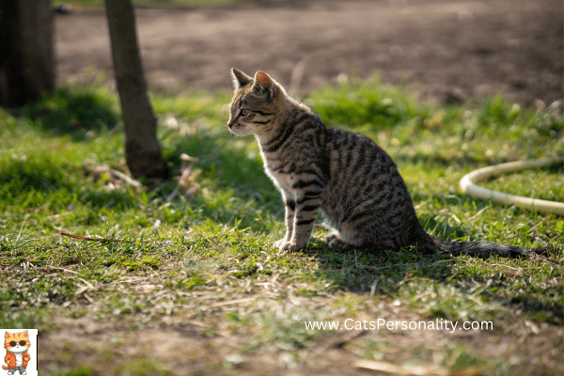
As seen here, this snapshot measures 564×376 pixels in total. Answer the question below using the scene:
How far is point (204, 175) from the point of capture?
15.8 feet

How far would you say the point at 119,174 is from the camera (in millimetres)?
4586

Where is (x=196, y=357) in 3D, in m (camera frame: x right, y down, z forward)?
(-0.39, 0.78, 1.92)

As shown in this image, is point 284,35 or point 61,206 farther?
point 284,35

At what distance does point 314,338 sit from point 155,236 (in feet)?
5.65

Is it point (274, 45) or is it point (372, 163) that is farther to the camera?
point (274, 45)

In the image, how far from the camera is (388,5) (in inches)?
578

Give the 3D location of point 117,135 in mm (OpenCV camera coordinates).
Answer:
(-2155, -682, 5496)

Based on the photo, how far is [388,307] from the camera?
234cm

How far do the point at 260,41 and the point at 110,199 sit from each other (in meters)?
6.78

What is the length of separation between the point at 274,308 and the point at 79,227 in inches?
86.6

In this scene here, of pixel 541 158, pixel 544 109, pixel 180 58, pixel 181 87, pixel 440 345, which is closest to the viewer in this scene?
pixel 440 345

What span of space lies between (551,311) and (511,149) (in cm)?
361

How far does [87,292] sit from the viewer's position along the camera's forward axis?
248cm

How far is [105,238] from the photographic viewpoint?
125 inches

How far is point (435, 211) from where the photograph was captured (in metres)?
3.96

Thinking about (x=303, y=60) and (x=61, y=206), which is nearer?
(x=61, y=206)

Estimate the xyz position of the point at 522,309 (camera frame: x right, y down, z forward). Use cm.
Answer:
(130, 66, 228)

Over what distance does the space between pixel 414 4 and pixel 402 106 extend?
32.8ft

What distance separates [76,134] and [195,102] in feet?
6.06

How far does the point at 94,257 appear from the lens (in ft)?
9.63

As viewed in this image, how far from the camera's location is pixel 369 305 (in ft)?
7.70

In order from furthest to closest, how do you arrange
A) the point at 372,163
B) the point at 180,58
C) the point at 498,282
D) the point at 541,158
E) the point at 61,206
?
the point at 180,58 > the point at 541,158 > the point at 61,206 > the point at 372,163 > the point at 498,282
